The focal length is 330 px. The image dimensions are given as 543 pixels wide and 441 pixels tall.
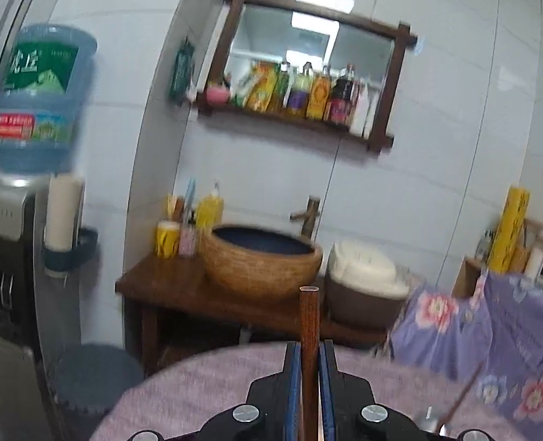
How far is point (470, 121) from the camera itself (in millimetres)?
1176

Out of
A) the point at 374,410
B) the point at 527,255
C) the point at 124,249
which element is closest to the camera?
the point at 374,410

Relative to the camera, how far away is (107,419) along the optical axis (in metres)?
0.37

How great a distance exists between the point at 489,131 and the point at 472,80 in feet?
0.79

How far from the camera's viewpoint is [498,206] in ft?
4.05

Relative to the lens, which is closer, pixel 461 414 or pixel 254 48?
pixel 461 414

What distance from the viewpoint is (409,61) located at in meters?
1.15

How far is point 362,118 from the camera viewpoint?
3.671ft

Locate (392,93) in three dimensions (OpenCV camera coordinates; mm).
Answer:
(448, -509, 1143)

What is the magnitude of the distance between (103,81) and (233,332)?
96.2cm

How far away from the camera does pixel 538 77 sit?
1.10 metres

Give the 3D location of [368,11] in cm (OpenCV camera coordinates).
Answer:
(36.0, -88.1, 111.1)

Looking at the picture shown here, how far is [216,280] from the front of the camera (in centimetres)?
92.2

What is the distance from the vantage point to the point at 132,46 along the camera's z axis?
2.558ft

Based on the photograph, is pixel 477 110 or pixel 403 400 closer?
pixel 403 400

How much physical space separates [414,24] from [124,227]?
4.375 feet

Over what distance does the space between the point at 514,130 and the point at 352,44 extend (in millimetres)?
833

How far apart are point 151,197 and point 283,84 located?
23.55 inches

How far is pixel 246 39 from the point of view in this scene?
1.16 meters

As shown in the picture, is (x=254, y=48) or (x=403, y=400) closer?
(x=403, y=400)

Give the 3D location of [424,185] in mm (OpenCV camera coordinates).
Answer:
(619, -157, 1233)

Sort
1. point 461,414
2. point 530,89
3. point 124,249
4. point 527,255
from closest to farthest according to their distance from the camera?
point 461,414, point 124,249, point 527,255, point 530,89

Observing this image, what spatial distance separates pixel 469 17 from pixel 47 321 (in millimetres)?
1955
